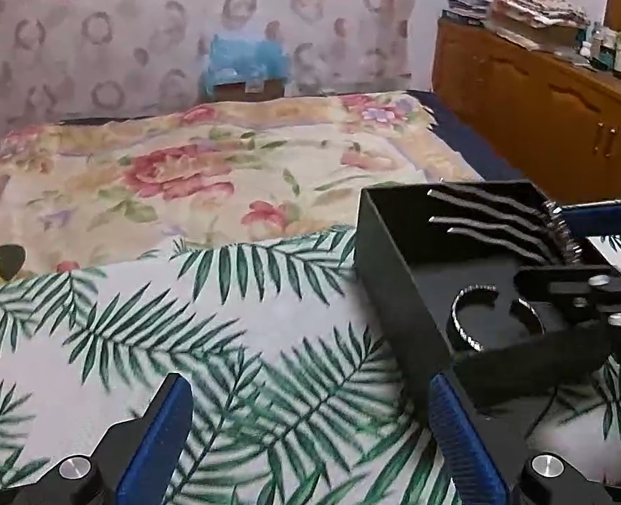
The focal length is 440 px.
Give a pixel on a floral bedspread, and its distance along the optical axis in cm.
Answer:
(206, 181), 96.1 cm

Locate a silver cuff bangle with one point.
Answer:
(464, 316)

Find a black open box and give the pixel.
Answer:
(399,296)

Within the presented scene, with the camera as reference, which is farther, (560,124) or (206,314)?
(560,124)

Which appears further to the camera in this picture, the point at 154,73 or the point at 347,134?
the point at 154,73

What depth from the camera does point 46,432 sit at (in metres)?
0.182

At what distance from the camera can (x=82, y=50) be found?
5.220ft

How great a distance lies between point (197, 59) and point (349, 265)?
182.2 centimetres

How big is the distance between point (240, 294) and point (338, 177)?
2.472 ft

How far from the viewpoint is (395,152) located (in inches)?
43.93

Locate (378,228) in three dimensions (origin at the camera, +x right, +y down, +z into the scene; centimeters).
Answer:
(3.7, -1.3, 23.7)

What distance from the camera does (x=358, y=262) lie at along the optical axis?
0.924 feet

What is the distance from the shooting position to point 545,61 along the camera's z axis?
1385 millimetres

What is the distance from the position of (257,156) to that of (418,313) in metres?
0.925

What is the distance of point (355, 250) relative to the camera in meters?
0.287

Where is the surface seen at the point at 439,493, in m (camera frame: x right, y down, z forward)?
(0.058, 0.108, 0.171)

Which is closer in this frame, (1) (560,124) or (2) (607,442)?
(2) (607,442)

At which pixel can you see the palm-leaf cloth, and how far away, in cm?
(183,354), 22.9 cm

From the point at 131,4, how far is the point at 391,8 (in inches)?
46.36

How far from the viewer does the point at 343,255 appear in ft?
0.986

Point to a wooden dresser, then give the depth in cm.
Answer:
(563, 115), 135.8 cm

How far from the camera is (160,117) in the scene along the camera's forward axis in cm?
125.9
